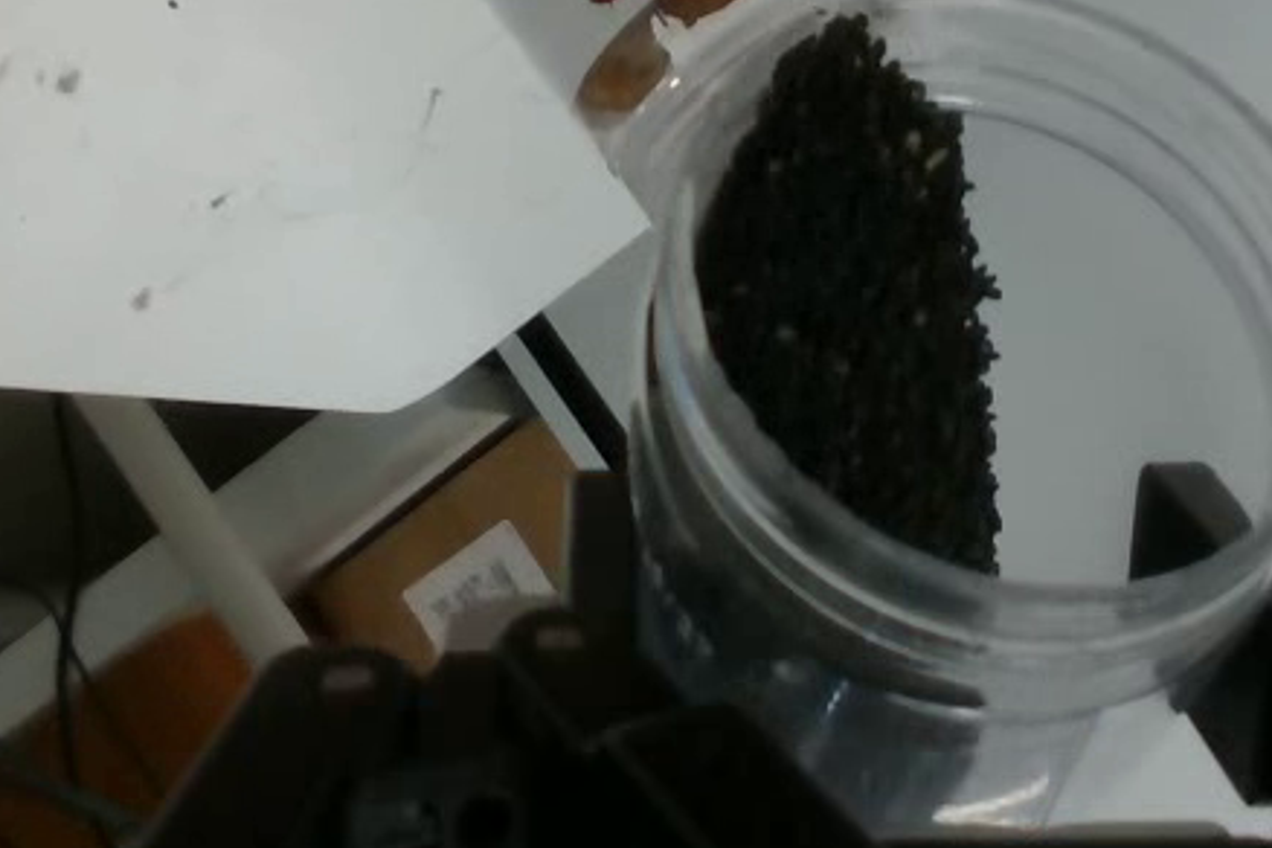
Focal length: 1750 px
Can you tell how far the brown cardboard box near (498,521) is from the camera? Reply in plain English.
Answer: The depth is 129.5 cm.
